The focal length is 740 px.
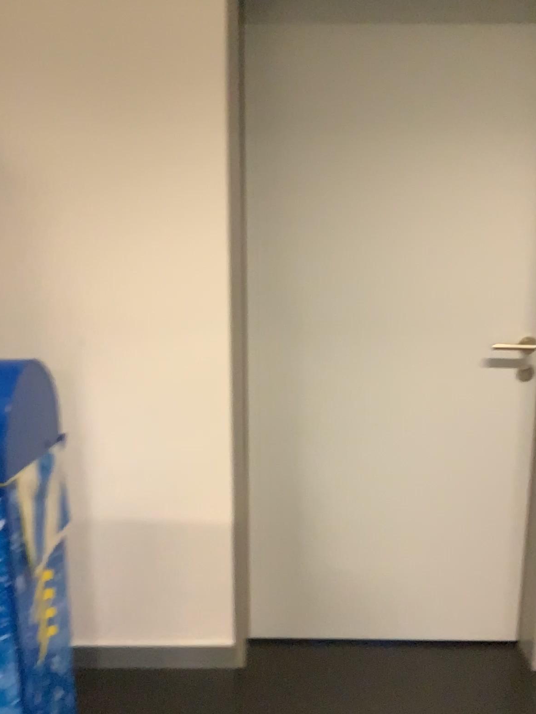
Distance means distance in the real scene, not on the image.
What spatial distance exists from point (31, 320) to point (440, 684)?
1.63 metres

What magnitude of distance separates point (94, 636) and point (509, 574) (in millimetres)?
1349

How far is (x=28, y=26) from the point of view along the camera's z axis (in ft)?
6.32

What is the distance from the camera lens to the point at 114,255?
2052 mm

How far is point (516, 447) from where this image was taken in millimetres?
2305

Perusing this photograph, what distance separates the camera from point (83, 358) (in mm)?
2117

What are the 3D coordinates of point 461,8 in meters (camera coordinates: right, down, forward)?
(0.53, -0.95, 2.02)

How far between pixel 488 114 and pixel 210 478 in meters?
1.32

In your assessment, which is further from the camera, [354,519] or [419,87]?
[354,519]

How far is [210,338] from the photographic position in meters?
2.10

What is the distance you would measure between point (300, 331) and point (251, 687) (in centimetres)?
109

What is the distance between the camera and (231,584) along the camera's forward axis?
7.44ft

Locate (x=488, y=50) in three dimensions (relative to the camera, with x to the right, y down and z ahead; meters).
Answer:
(0.61, -0.85, 2.05)

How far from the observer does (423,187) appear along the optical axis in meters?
2.13

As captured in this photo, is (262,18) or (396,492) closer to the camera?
(262,18)

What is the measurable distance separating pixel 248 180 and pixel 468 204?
0.64 m

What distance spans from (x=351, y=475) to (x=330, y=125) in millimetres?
1059

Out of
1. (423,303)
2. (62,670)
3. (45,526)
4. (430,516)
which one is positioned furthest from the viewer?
(430,516)

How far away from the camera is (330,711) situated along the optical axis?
6.90 feet

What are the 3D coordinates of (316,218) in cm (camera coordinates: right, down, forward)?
(14, -41, 216)

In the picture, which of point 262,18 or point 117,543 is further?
point 117,543

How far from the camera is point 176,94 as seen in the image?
1962 millimetres

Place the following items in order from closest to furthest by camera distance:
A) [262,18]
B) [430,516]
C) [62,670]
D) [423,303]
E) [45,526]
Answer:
[45,526] → [62,670] → [262,18] → [423,303] → [430,516]
